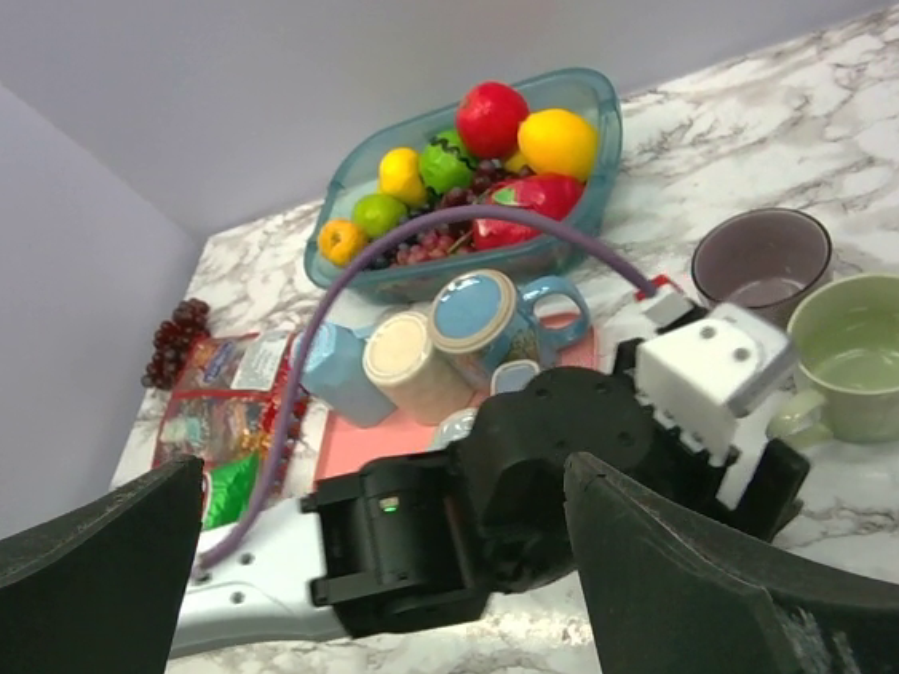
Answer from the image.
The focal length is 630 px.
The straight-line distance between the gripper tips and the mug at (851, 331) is 17.5 in.
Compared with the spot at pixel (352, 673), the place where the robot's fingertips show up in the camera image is higher.
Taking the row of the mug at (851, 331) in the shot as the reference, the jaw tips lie below it.
